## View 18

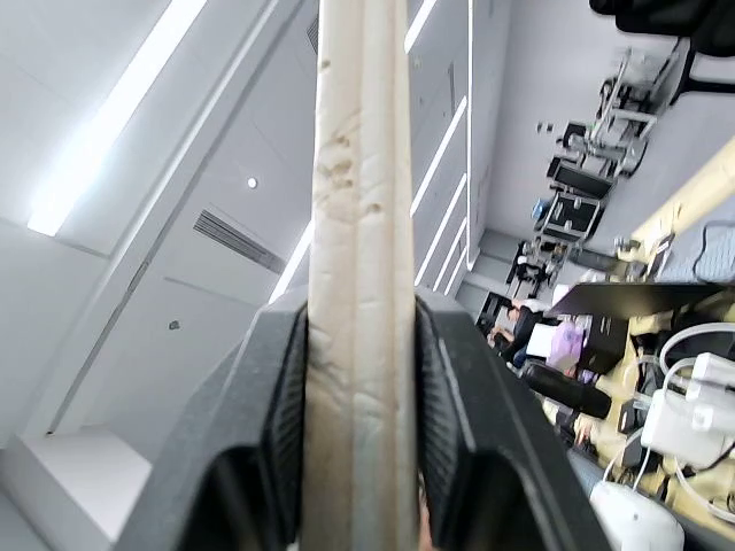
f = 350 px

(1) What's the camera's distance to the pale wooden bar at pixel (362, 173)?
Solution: approx. 8.3cm
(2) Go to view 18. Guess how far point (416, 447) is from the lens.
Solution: approx. 6.9cm
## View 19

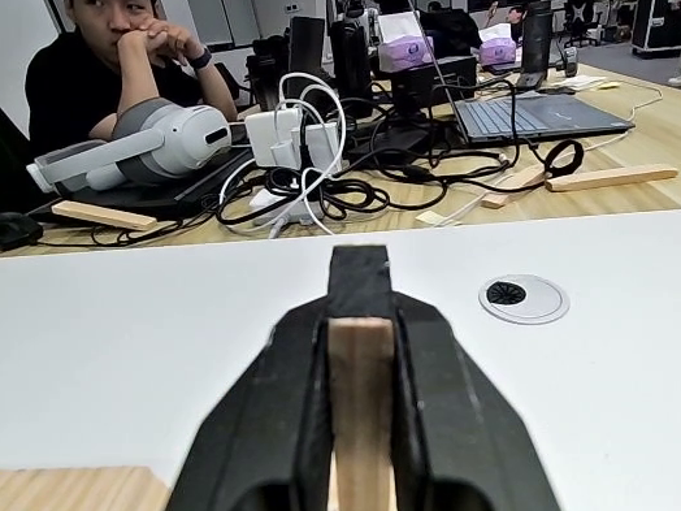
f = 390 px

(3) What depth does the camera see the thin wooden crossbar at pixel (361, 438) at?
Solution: approx. 8.1cm
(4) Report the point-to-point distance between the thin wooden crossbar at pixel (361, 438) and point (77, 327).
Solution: approx. 32.2cm
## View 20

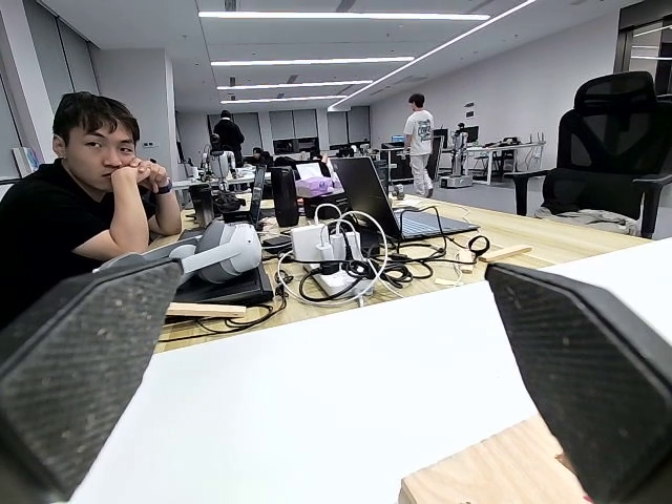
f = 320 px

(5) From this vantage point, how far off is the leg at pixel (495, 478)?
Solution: approx. 21.7cm
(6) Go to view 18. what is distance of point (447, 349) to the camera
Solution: approx. 6.5cm
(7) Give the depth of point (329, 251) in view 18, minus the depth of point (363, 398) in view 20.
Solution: -25.2cm
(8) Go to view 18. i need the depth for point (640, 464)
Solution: approx. 65.3cm
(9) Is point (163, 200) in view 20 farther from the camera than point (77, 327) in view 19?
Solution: yes
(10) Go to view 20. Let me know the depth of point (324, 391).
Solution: approx. 34.5cm
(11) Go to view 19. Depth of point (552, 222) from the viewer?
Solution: approx. 31.2cm
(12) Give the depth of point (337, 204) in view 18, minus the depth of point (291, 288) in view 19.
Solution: -22.7cm
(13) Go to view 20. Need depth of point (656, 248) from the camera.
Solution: approx. 65.0cm
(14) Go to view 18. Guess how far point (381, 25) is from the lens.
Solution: approx. 9.4cm
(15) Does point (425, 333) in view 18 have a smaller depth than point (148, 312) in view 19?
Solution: yes
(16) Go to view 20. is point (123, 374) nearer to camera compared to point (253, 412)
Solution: yes
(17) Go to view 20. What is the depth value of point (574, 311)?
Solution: approx. 5.9cm
